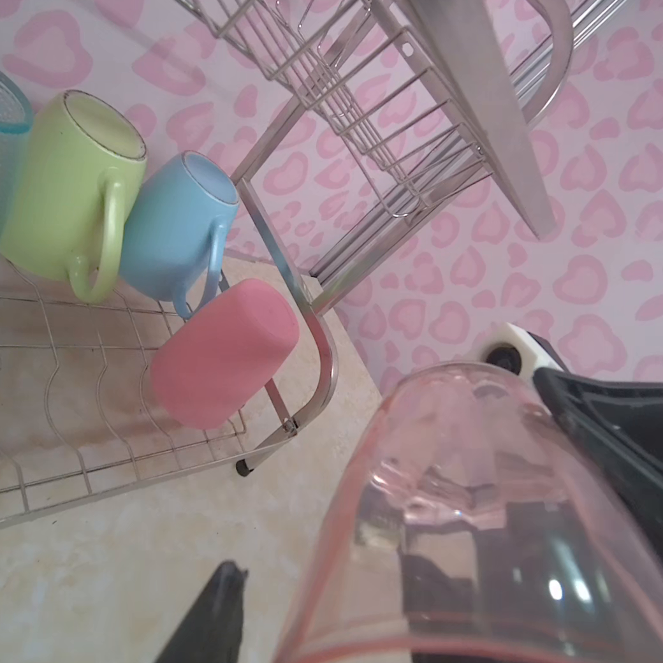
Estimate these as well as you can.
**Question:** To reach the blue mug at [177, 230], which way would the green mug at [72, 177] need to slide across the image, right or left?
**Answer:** Right

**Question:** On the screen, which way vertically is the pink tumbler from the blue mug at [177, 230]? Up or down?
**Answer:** Down

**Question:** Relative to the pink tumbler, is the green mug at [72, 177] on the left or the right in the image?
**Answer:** Left

